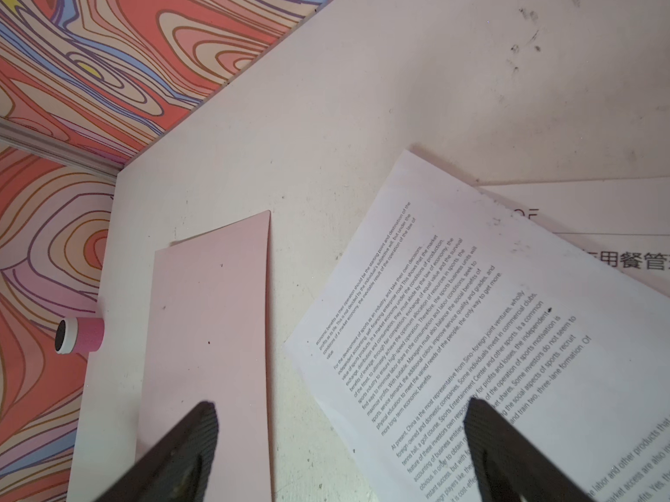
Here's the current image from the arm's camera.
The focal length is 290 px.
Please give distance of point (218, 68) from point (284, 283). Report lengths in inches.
About 15.2in
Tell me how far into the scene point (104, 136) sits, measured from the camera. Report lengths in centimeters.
About 63.7cm
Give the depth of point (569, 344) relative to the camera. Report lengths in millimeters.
About 167mm
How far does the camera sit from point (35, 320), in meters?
About 0.590m
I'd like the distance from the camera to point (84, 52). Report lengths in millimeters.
About 459mm
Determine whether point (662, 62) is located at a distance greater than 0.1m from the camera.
Yes
